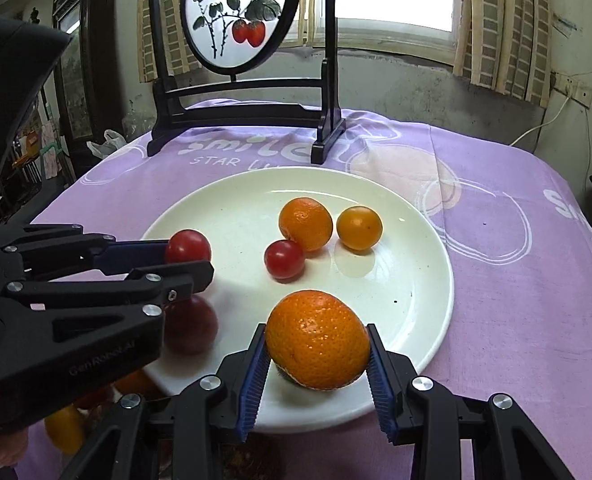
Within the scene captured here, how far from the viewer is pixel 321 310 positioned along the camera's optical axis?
0.098 meters

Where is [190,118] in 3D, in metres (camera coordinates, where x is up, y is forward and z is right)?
(0.245, 0.491, -0.213)

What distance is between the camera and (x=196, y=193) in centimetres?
27.1

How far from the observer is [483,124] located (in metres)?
0.782

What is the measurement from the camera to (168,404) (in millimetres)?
67

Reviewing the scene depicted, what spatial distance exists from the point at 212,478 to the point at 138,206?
36.2 cm

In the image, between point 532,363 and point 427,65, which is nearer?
point 532,363

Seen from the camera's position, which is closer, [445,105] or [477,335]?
[477,335]

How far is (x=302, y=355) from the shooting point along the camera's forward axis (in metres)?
0.089

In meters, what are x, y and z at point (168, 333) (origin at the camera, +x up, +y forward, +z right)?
(-0.056, 0.152, -0.080)

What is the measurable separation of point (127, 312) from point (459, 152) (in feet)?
1.506

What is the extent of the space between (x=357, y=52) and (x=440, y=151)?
0.696 meters

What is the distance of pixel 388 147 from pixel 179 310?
1.181ft

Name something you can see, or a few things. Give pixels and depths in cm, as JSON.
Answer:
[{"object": "orange", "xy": [317, 339], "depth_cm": 9.0}, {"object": "red tomato", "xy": [284, 258], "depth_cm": 20.3}, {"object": "white plate", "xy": [235, 206], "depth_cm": 28.6}, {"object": "smaller yellow-orange fruit", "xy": [359, 227], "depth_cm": 22.0}, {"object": "black framed screen", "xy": [244, 68], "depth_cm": 37.9}]

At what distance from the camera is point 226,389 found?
0.074m

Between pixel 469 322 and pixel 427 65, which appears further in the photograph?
pixel 427 65

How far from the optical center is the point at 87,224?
31.2 centimetres

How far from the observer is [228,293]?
211mm
